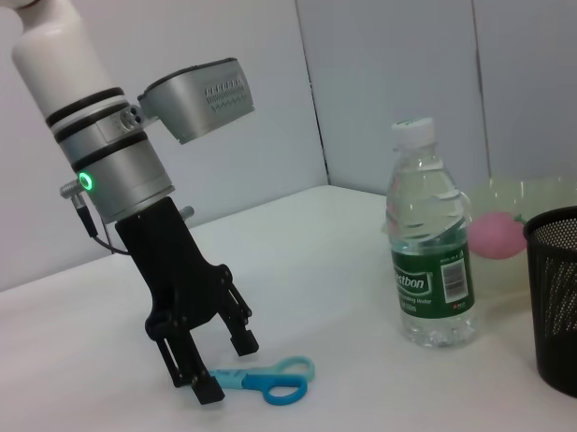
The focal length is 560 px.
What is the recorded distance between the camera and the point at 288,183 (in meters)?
1.036

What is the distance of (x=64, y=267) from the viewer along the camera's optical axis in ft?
2.879

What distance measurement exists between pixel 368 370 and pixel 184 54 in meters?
0.636

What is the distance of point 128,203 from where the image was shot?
1.294 ft

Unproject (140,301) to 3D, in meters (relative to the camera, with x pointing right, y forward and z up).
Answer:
(-0.176, 0.681, -0.102)

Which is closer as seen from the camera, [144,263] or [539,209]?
[144,263]

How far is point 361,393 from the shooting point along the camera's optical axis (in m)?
0.418

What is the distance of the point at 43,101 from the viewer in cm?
38.2

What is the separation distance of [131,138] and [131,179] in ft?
0.093

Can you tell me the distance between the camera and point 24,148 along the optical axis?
2.709ft

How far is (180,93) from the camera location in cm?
38.3

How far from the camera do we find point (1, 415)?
0.490 meters

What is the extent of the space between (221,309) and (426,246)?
168mm

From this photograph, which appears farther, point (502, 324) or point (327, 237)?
point (327, 237)

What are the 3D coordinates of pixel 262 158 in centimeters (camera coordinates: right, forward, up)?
(-4.6, 100.2, 10.2)

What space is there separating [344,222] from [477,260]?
1.130 ft

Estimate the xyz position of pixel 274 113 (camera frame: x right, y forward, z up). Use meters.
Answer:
(-0.025, 0.993, 0.180)

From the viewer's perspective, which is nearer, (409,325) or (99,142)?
(99,142)

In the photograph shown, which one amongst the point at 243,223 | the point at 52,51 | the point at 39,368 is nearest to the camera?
the point at 52,51

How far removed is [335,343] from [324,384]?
61mm

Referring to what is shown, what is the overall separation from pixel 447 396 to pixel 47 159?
679 millimetres

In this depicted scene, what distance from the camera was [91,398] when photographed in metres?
0.487

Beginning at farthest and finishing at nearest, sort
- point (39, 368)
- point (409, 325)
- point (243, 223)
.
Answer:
point (243, 223) → point (39, 368) → point (409, 325)
